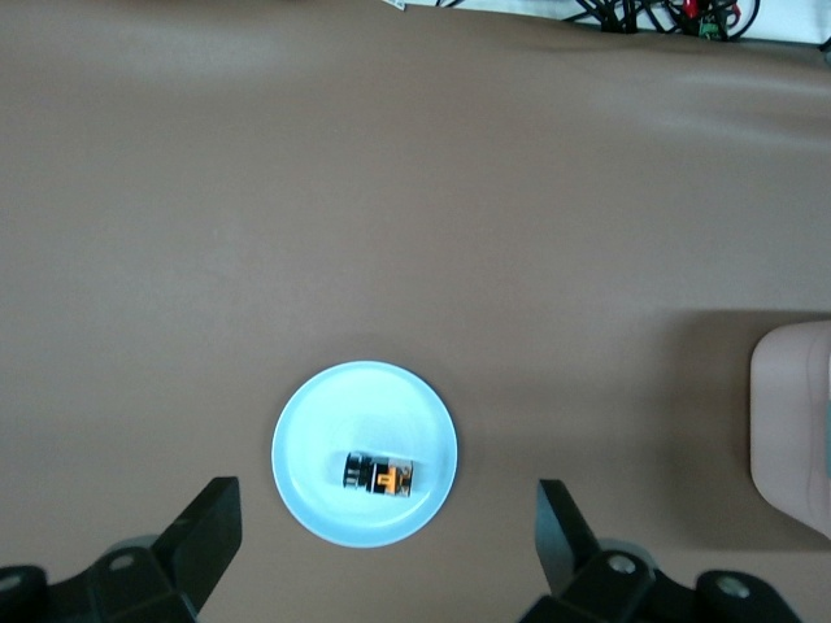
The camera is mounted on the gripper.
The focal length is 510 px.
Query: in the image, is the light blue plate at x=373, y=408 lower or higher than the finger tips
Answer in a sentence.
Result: The light blue plate at x=373, y=408 is higher in the image.
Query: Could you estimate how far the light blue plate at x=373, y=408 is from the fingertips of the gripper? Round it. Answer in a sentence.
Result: That's about 14 inches.
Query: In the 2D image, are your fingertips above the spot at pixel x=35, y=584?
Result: Yes.
